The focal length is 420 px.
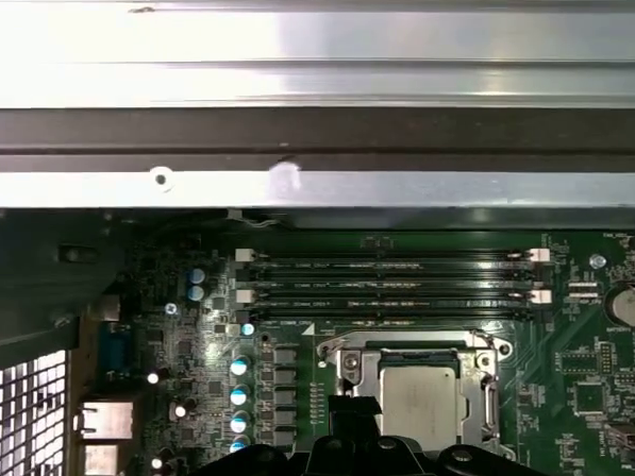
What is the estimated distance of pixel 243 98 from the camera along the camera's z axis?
0.26 meters

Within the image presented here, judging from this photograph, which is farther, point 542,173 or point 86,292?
point 86,292

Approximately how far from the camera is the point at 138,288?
0.738 feet

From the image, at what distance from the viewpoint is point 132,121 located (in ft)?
0.26

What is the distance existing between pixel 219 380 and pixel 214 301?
4.2cm

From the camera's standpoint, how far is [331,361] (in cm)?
22.0

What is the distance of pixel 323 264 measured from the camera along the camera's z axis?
0.22m

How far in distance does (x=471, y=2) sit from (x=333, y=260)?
18.6 centimetres

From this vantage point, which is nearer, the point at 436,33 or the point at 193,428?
the point at 193,428

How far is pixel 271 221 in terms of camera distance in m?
0.21

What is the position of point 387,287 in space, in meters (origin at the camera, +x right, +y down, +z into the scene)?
(0.037, 0.026, 0.222)

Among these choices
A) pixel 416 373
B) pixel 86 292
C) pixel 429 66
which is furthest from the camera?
pixel 429 66

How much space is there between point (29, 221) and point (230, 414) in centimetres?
14.4

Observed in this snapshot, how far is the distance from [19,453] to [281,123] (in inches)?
6.62

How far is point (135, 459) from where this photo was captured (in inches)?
8.48

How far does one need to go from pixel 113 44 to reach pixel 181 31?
4.3cm

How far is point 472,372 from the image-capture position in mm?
214

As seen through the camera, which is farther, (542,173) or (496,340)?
(496,340)

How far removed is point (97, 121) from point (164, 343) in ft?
0.56

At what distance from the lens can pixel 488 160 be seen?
78 millimetres

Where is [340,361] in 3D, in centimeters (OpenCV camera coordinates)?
(1.2, 6.4, 21.7)

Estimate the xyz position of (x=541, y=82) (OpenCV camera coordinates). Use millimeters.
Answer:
(139, -96, 257)

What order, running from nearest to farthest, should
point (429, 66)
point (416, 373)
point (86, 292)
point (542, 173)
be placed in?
point (542, 173) < point (86, 292) < point (416, 373) < point (429, 66)
